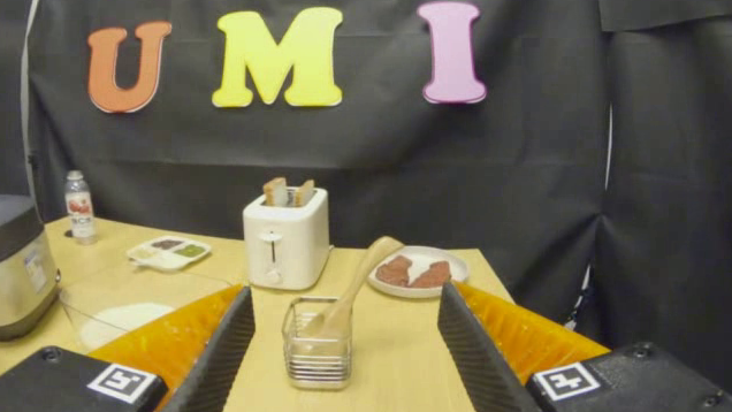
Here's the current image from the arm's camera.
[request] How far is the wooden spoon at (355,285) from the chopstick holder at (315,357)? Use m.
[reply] About 0.111 meters.
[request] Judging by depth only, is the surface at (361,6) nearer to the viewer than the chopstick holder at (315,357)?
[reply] No.
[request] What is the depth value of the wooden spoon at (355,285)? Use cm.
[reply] About 44.4 centimeters.
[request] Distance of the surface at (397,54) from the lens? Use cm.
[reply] About 86.1 centimeters.
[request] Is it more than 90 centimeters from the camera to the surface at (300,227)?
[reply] No.
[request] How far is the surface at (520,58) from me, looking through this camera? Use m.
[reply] About 0.839 meters.
